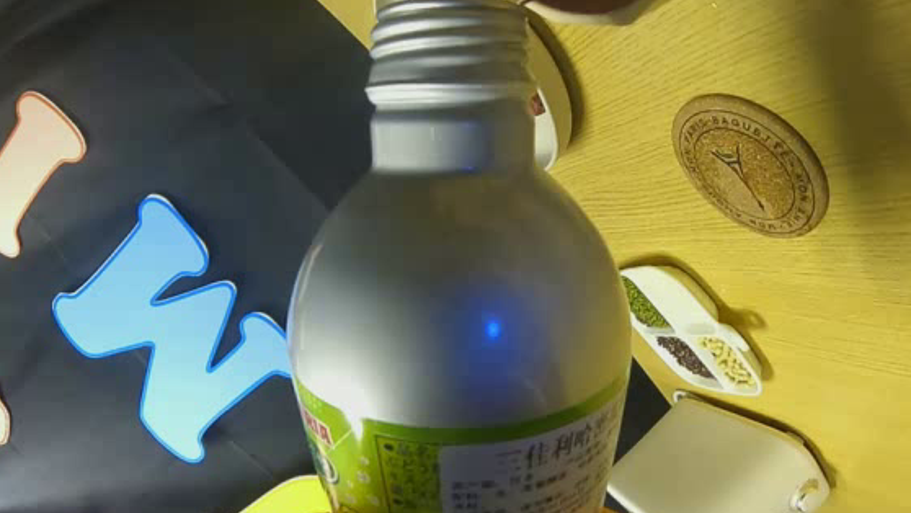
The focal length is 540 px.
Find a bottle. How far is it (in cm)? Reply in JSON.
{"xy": [459, 311], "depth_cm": 7.4}
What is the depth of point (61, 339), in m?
0.65
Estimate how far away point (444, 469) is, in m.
0.08
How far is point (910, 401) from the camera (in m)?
0.26
